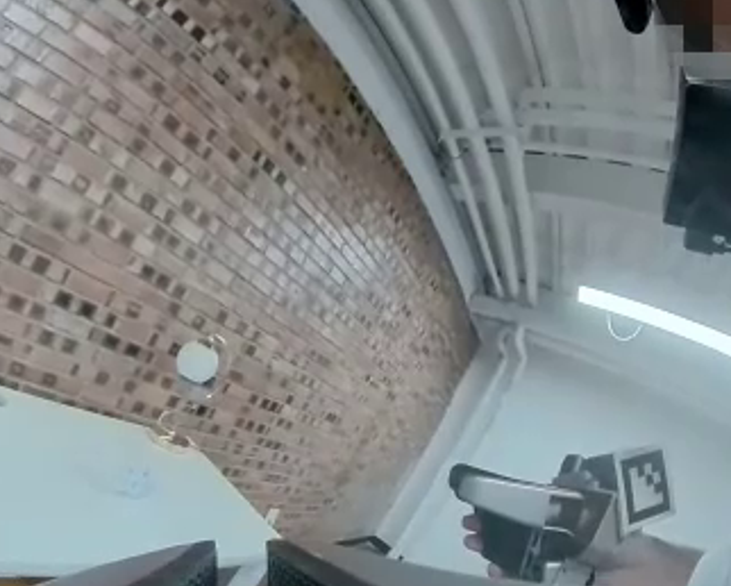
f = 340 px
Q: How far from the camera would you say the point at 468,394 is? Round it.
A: Somewhere near 3.7 metres.
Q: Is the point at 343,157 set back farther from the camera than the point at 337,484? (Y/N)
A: N
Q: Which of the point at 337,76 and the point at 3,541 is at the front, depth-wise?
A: The point at 3,541, by the look of it.
